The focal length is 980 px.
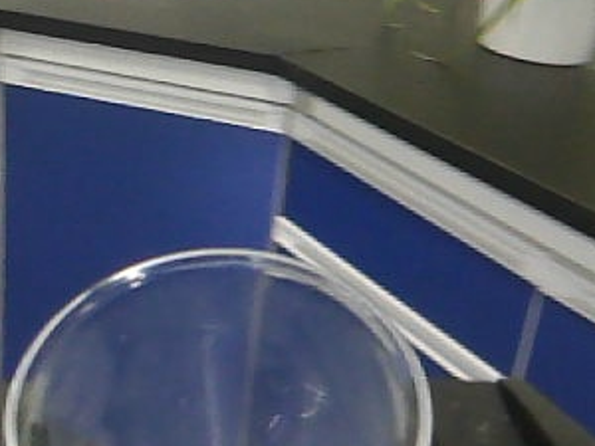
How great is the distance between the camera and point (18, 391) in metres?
0.110

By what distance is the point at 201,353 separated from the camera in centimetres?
13.5

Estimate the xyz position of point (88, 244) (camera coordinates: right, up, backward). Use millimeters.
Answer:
(-279, -30, -1301)

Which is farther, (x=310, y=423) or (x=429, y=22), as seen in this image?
(x=429, y=22)

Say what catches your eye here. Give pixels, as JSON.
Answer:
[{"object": "small clear glass beaker", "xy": [213, 443]}]

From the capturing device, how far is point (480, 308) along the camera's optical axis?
0.980m

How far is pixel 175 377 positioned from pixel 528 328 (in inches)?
32.93

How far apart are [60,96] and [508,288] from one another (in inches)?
23.98

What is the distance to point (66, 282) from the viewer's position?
4.345 feet

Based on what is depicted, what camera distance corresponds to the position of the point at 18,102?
123.6 cm

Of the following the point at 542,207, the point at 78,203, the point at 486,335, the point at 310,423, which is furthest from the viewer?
the point at 78,203

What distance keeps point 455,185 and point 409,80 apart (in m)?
0.193

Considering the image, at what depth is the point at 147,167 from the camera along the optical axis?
4.066 ft

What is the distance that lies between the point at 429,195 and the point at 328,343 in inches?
34.96

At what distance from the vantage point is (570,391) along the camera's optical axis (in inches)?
35.71

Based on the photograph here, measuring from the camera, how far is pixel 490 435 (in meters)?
0.110

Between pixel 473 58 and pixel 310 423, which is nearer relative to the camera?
pixel 310 423

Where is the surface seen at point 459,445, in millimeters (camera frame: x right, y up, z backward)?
(17, -24, -108)
